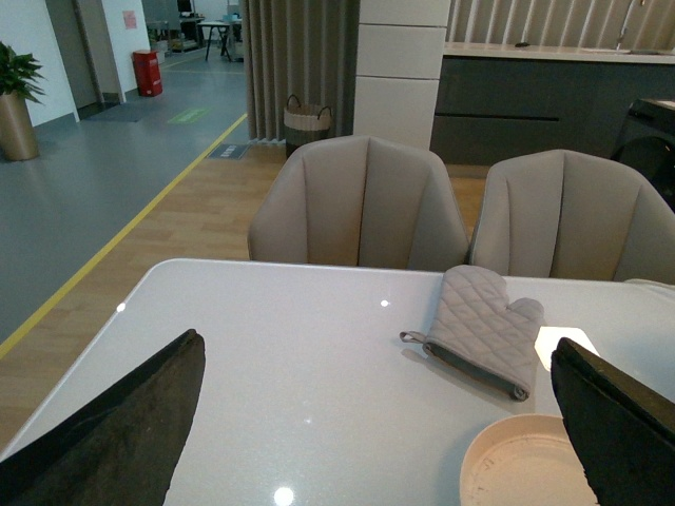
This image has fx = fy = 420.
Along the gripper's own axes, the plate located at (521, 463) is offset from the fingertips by 18.5 centimetres right, 33.4 centimetres down and 19.3 centimetres forward.
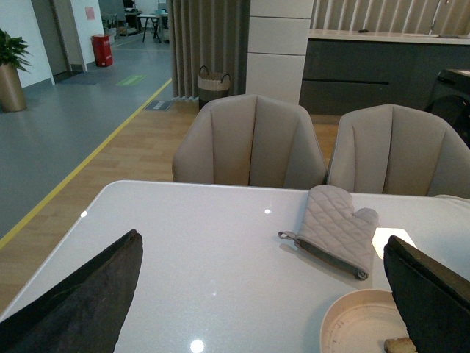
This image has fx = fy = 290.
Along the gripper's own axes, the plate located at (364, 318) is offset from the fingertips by 19.0 centimetres right, 33.3 centimetres down and 20.1 centimetres forward.
